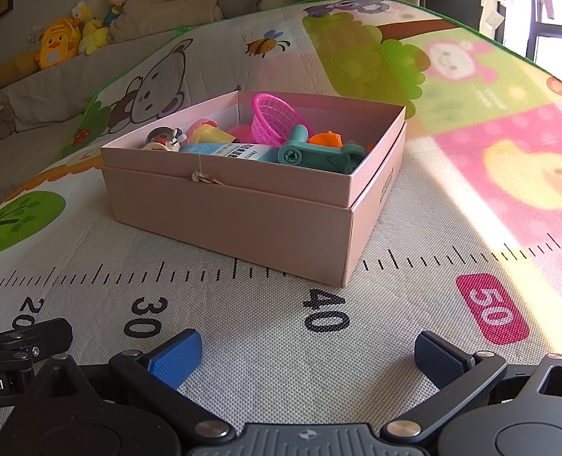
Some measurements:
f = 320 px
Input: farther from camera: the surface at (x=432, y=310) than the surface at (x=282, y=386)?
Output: yep
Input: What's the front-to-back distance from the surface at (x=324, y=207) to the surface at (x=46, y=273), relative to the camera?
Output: 4.7 cm
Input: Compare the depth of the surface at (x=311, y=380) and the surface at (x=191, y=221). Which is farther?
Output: the surface at (x=191, y=221)
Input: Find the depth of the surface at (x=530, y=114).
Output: 30.6 cm
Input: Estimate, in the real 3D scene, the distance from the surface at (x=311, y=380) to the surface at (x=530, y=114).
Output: 41.1 cm
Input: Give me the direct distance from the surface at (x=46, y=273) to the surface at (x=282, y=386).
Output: 20.1 cm
